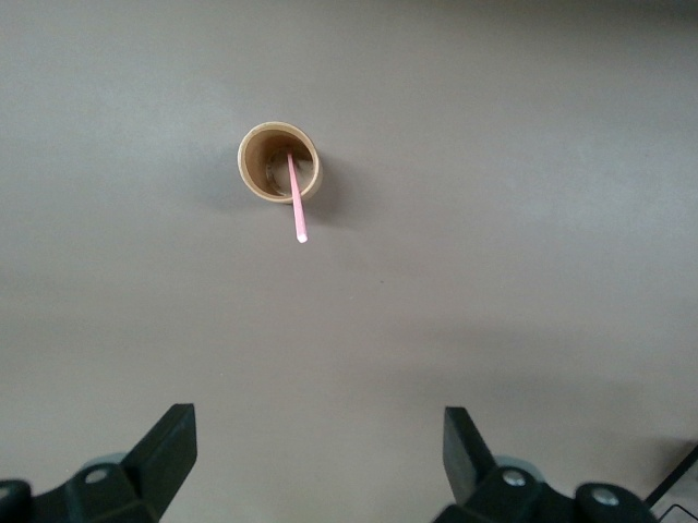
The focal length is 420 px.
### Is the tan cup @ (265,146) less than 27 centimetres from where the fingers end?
No.

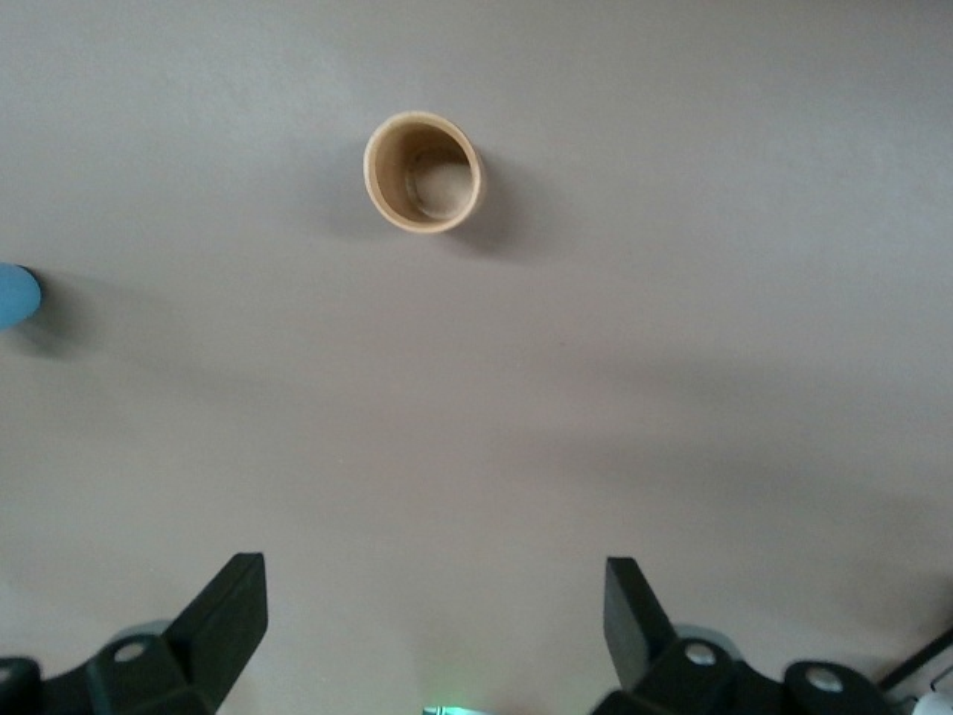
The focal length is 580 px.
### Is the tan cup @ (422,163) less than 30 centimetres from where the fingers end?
No.

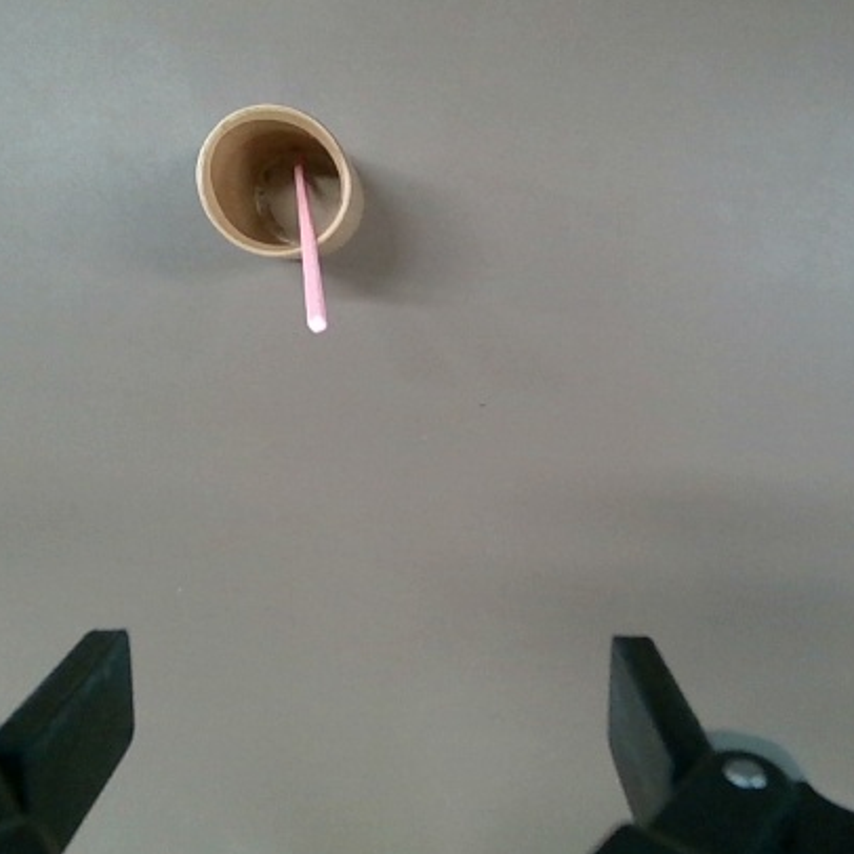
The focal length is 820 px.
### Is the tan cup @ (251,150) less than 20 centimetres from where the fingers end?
No.

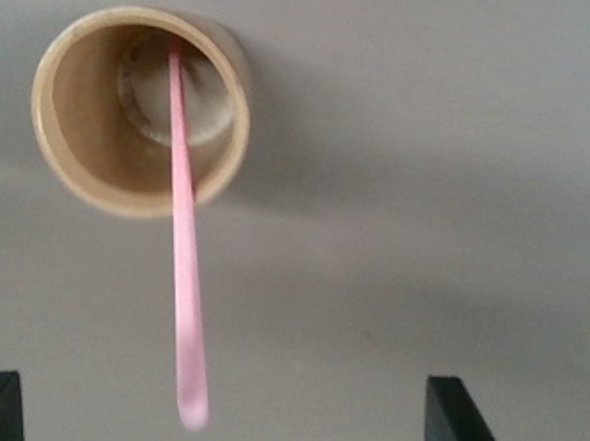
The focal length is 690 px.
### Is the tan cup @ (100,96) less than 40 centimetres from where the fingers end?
Yes.

